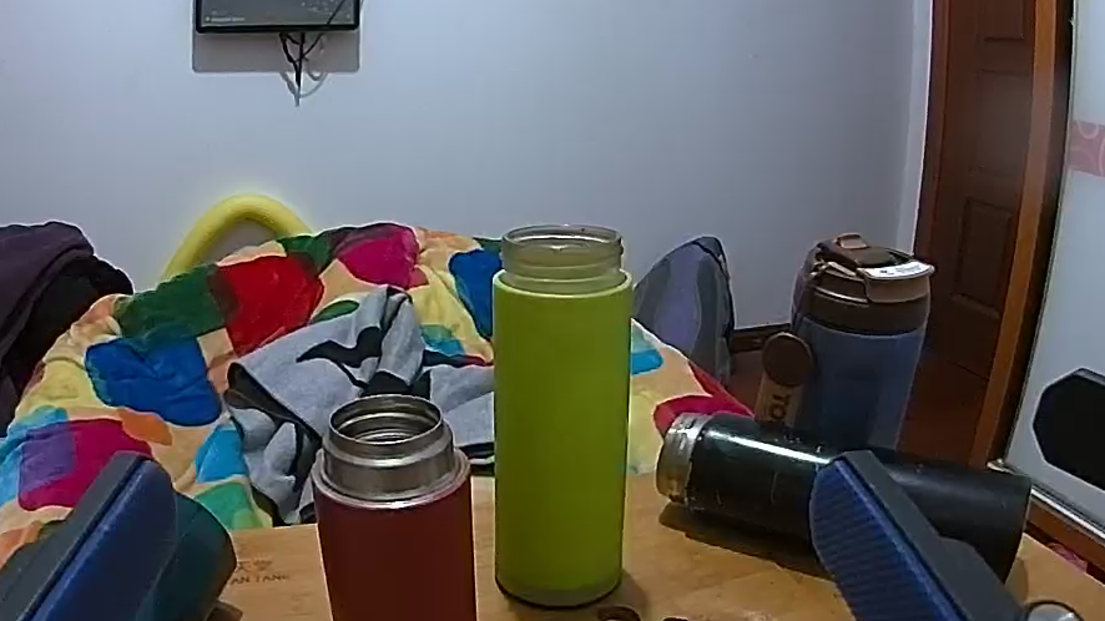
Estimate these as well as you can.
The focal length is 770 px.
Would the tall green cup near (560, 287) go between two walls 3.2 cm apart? nope
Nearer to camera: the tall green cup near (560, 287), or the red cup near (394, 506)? red cup
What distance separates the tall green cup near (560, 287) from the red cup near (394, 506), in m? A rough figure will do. 0.12
